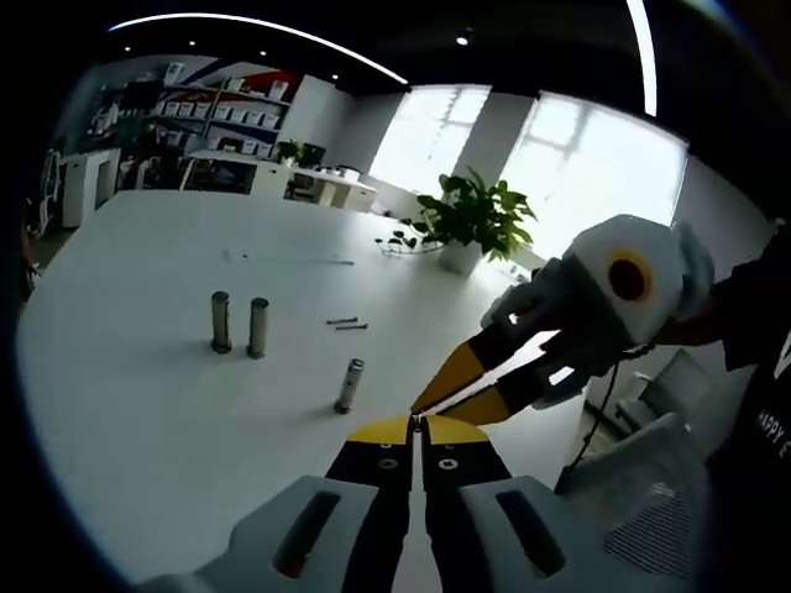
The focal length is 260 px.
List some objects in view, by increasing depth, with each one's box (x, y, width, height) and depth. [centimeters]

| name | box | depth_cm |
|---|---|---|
| silver metal cylinder | [334, 358, 31, 56] | 21.3 |
| silver metal cylinder | [211, 292, 20, 61] | 21.9 |
| silver metal cylinder | [247, 298, 22, 62] | 24.1 |
| green potted plant | [377, 168, 158, 107] | 79.0 |
| white desk | [180, 151, 197, 60] | 222.5 |
| white cabinet | [251, 162, 41, 37] | 224.1 |
| green potted plant | [276, 140, 28, 27] | 251.0 |
| black computer monitor | [299, 143, 27, 25] | 298.5 |
| white cabinet | [331, 187, 45, 25] | 303.3 |
| gray chair | [286, 174, 30, 29] | 363.1 |

